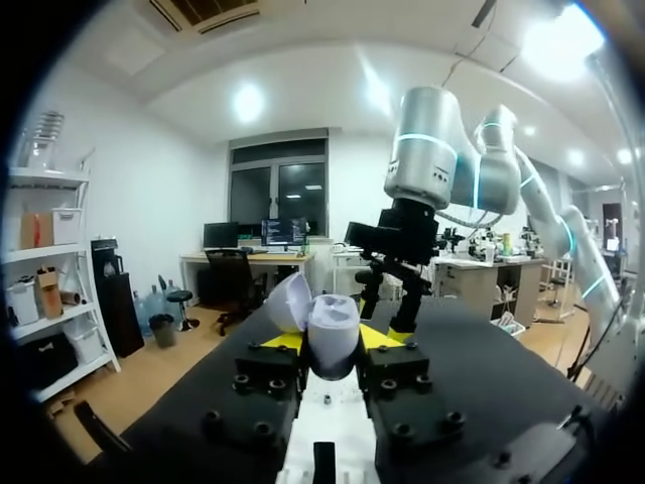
The image puts the spot at (257,195) at a depth of 3.05 m.
The camera is separated from the spot at (289,109) by 2.14 m.
The image puts the spot at (174,226) at a depth of 2.09 m.
Comparing the spot at (269,213) with the spot at (198,294), the nearer to the camera is the spot at (198,294).
The camera is separated from the spot at (387,140) by 2.72 m.
In this image, the depth of the spot at (234,99) is roughly 1.73 m.
